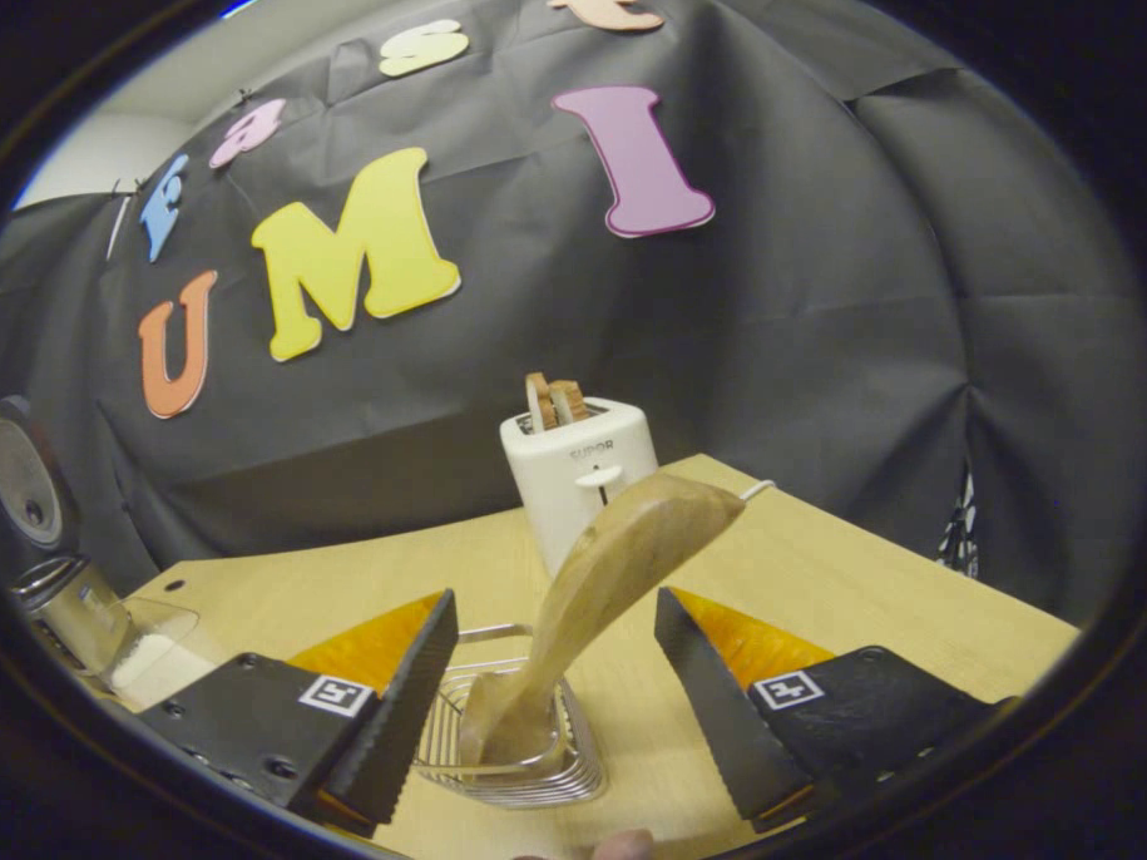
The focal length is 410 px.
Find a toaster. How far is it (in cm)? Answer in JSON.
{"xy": [577, 460], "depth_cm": 33.7}
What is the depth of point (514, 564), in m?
0.437
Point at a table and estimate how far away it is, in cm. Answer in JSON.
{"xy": [878, 608], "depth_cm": 19.5}
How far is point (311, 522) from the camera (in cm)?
62.8
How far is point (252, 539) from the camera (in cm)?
65.0
